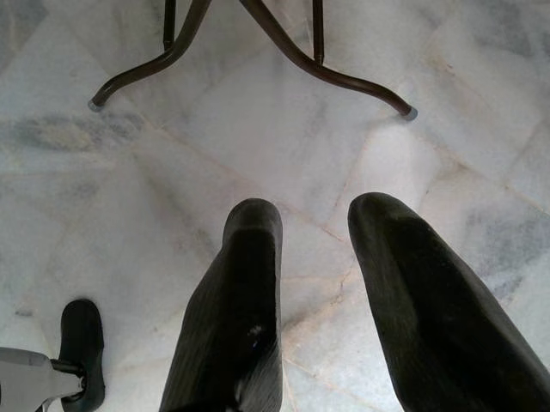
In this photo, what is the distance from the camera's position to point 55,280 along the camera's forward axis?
2.077ft

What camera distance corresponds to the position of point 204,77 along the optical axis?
0.688 meters

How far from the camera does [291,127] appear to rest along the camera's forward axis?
2.217ft

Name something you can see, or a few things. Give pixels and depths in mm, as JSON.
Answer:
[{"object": "floor", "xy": [257, 129], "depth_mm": 674}]

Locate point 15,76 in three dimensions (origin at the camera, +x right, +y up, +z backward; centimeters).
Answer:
(-53.1, 25.3, -69.9)

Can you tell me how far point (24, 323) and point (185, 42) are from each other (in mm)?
573

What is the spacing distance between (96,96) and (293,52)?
391mm

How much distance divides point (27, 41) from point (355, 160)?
71.6 cm

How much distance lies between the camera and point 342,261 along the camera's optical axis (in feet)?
2.113

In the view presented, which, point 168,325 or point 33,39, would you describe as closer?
point 168,325

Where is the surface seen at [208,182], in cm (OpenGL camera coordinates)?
(-12.9, 3.6, -65.9)

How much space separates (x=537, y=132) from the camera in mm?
690

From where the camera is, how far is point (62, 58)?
0.702 metres

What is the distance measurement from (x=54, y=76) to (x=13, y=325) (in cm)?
48.7

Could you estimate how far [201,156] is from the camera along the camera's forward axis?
2.184ft

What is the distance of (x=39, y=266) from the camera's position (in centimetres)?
63.8

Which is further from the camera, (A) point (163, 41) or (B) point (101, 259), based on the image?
(B) point (101, 259)
